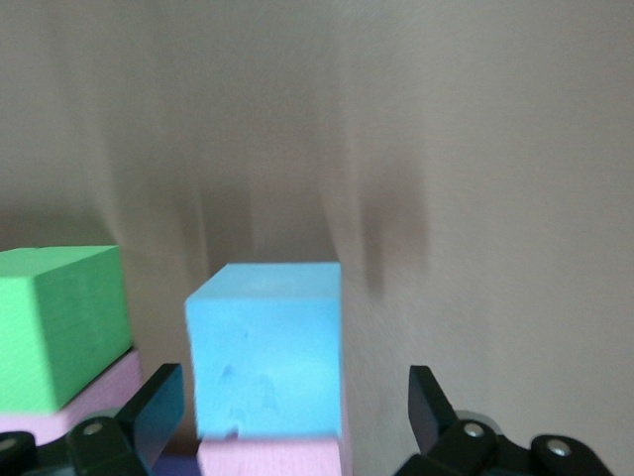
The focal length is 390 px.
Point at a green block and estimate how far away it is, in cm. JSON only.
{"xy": [64, 326], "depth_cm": 16.8}
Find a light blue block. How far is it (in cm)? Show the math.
Location: (263, 321)
Edges: (191, 351), (340, 349)
Apparent span = √((340 - 191)² + (351 - 349)²) = 149 px
Real span ≈ 5.2 cm
Distance = focal length · real span / apparent span = 390 · 5.2 / 149 = 13.6 cm
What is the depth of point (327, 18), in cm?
18.0
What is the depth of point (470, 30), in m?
0.176
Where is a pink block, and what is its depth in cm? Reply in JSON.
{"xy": [109, 392], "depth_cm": 19.4}
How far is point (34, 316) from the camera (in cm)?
15.2
